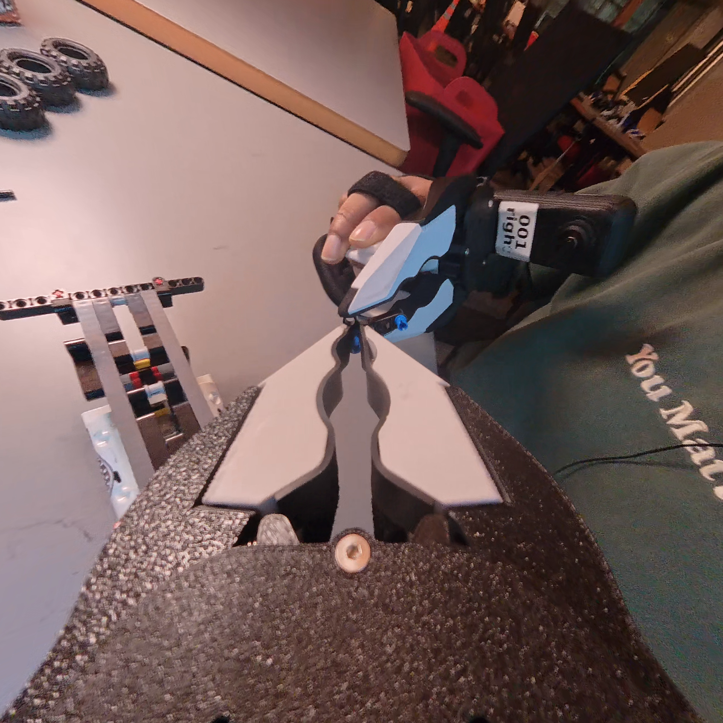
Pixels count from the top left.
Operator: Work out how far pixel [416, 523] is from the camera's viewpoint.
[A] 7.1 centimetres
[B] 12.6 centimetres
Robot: [A]
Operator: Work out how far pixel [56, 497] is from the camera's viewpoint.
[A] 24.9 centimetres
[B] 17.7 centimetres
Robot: [B]
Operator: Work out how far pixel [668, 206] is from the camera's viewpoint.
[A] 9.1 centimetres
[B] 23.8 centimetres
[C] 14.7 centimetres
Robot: [B]
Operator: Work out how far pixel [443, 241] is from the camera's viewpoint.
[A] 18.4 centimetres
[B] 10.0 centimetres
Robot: [A]
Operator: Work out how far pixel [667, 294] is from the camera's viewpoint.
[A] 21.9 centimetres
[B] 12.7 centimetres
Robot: [A]
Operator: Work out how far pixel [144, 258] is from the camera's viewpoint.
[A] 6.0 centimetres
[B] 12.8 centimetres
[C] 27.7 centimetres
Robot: [C]
